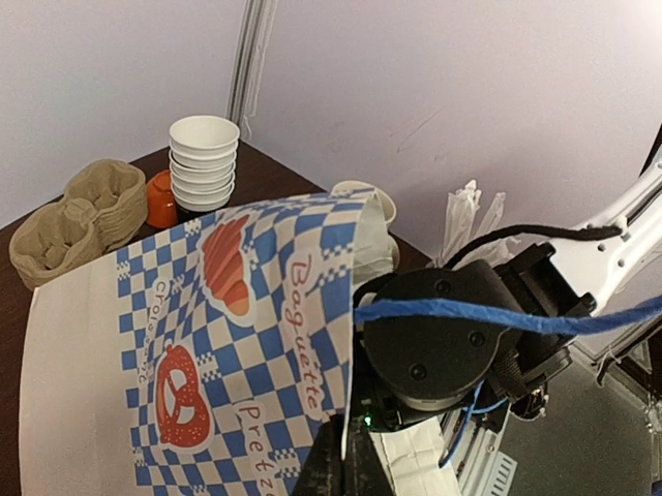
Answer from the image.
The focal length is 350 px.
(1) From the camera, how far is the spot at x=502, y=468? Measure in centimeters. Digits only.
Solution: 38.4
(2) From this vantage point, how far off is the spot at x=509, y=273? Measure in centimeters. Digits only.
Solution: 21.0
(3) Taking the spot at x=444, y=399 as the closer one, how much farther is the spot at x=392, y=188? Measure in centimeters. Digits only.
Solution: 56.7
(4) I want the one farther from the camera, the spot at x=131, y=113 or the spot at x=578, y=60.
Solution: spot at x=131, y=113
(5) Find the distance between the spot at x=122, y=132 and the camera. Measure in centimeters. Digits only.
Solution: 54.6
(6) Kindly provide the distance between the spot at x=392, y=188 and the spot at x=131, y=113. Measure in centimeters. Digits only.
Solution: 54.0
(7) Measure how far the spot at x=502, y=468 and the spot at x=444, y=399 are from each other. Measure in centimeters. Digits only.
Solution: 39.6
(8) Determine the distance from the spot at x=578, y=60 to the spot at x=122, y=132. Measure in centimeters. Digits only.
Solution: 80.1
